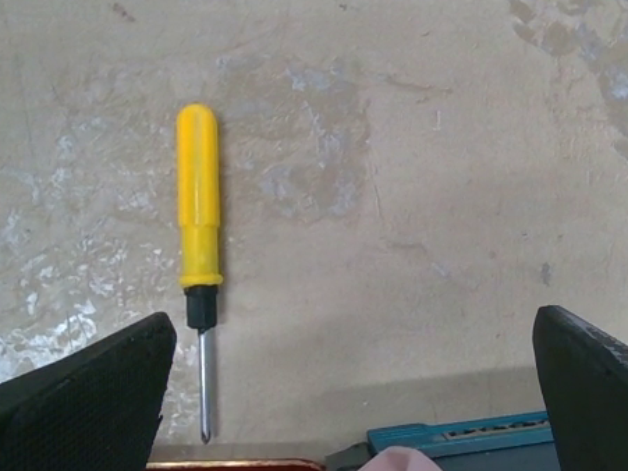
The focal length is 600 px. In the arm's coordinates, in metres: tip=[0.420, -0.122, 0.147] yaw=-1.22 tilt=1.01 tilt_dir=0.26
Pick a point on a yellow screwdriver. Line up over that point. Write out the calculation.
Yellow screwdriver: pixel (201, 279)
Going straight down, the gripper lands at: (332, 321)
Error right in the picture ≈ -0.057 m
Error up in the picture ≈ 0.018 m
Picture right, in the arm's axes = (cos(yaw), sin(yaw)) = (cos(-1.22), sin(-1.22)) = (0.344, -0.939)
Picture up, in the arm's axes = (-sin(yaw), cos(yaw)) = (0.939, 0.344)
Move = error right × picture right + error up × picture up = -0.057 × (0.344, -0.939) + 0.018 × (0.939, 0.344) = (-0.003, 0.060) m
New position = tip + move = (0.420, -0.122) + (-0.003, 0.060) = (0.417, -0.062) m
Distance to move = √((-0.003)² + 0.060²) = 0.060 m
Lined up before moving (within 0.02 m)? 0.060 ≥ 0.02, so no
